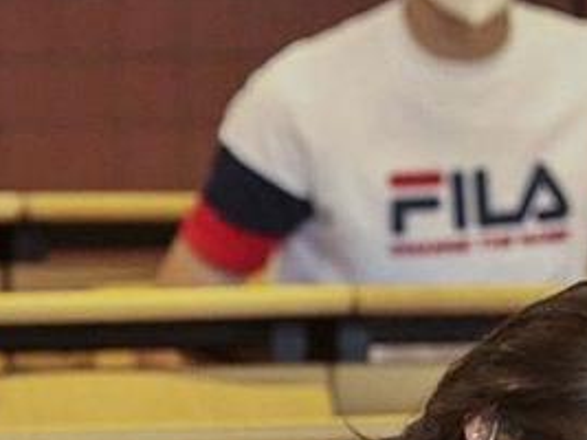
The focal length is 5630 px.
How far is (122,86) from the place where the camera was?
1211cm

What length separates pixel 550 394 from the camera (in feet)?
16.5

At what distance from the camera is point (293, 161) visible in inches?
377

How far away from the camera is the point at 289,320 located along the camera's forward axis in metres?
8.34

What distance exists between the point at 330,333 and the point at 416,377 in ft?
1.69

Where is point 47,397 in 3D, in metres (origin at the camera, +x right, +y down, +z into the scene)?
(-0.34, 0.25, 7.83)

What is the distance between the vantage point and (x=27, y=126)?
1203cm

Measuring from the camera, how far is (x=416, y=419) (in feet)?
18.0

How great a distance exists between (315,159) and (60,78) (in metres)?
2.61

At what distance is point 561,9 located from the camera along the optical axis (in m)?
12.4

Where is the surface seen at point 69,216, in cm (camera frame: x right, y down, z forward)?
(-42, -1, 1067)

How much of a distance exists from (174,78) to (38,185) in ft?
1.27

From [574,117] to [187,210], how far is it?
121 centimetres

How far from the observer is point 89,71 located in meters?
12.1

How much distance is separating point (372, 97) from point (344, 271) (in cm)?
30

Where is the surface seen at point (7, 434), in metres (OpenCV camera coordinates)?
(-0.33, 0.25, 6.59)

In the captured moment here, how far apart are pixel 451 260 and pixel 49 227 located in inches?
56.2

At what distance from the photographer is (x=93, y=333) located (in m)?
8.21
